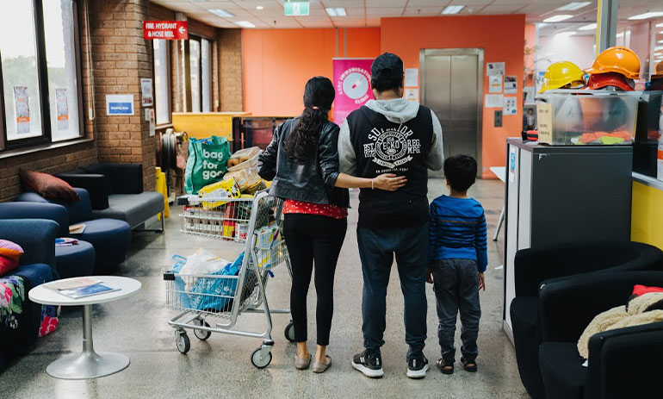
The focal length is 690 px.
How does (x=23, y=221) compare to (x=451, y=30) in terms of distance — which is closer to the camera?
(x=23, y=221)

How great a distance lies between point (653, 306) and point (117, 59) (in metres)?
6.85

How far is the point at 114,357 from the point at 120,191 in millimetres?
3910

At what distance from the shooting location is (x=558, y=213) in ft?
11.9

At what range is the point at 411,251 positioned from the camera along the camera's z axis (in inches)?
133

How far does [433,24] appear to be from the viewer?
12.4 meters

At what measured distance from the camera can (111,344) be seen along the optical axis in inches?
161

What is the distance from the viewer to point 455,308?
353cm

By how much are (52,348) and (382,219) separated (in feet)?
7.03

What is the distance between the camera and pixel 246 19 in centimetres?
1256

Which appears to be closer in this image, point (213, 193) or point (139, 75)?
point (213, 193)

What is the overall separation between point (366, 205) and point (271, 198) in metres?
0.68

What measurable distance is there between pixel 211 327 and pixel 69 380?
86 cm

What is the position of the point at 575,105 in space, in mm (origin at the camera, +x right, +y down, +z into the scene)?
(1286, -495, 3643)

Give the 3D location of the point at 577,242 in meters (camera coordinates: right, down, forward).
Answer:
(1.23, 0.21, 3.45)

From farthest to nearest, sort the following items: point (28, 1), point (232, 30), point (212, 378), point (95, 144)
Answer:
1. point (232, 30)
2. point (95, 144)
3. point (28, 1)
4. point (212, 378)

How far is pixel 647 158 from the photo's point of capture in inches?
141

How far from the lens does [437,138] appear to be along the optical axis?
10.9 ft

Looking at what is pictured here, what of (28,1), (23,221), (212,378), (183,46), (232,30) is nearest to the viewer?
(212,378)

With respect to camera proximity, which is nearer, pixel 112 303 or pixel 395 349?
pixel 395 349

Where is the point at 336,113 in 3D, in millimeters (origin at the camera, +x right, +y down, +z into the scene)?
(68, -1241, 9961)

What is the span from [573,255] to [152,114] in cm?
631

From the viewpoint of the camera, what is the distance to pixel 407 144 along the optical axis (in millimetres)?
3260
